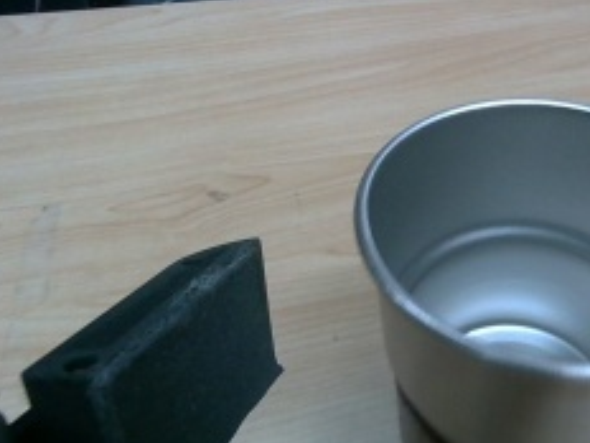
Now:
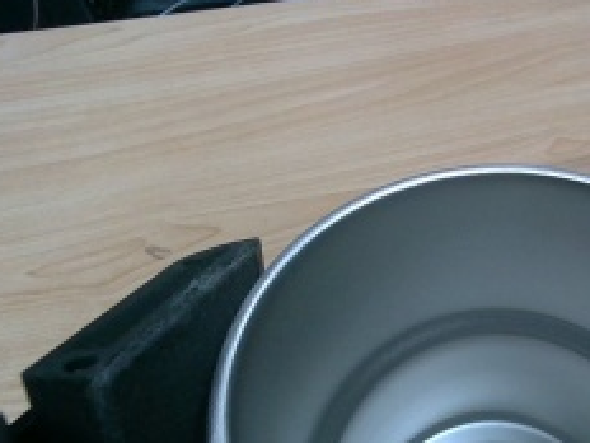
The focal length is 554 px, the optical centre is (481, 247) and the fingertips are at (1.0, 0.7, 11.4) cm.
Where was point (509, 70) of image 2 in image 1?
[513, 57]
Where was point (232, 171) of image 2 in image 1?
[276, 133]
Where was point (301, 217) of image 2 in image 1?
[340, 170]
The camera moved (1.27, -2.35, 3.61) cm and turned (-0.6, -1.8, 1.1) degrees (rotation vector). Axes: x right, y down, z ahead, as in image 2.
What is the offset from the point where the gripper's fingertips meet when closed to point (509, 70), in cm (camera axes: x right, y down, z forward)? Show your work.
Same point in image 1: (513, 57)
Lens distortion: small
Corrected for the turn = (513, 57) rotated by (0.6, 1.8, -1.1) degrees = (527, 49)
Disparity in y = 49 - 70 = -21 px
Pixels from centre = 49 - 247 = -198 px
Depth = (focal length * move down - pixels from centre * move ahead) / disparity = (554 * (-2.35) - (-198) * 3.61) / (-21) = (-1301.9 - (-714.78)) / (-21) = -587.12 / (-21) = 28.0 cm
Right of the camera = (x - centre x) * depth / focal length = (509 - 481) * 28.0 / 554 = 1.4 cm
Down from the camera = (y - centre y) * depth / focal length = (70 - 247) * 28.0 / 554 = -8.9 cm
From the fingertips = (right, down, depth) - fingertips = (1.4, -8.9, 28.0) - (1.0, 0.7, 11.4) = (0.4, -9.6, 16.6) cm
Between the fingers? no
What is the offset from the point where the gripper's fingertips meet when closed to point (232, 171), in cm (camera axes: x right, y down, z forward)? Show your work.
Same point in image 1: (276, 133)
Lens distortion: small
Corrected for the turn = (276, 133) rotated by (0.6, 1.8, -1.1) degrees = (293, 132)
Disparity in x = 293 - 232 = 61 px
Pixels from centre = 293 - 481 = -188 px
Depth = (focal length * move right - pixels from centre * move ahead) / disparity = (554 * 1.27 - (-188) * 3.61) / 61 = (703.58 - (-678.68)) / 61 = 1382.26 / 61 = 22.7 cm
Right of the camera = (x - centre x) * depth / focal length = (232 - 481) * 22.7 / 554 = -10.2 cm
Down from the camera = (y - centre y) * depth / focal length = (171 - 247) * 22.7 / 554 = -3.1 cm
From the fingertips = (right, down, depth) - fingertips = (-10.2, -3.1, 22.7) - (1.0, 0.7, 11.4) = (-11.2, -3.8, 11.3) cm
Between the fingers? no
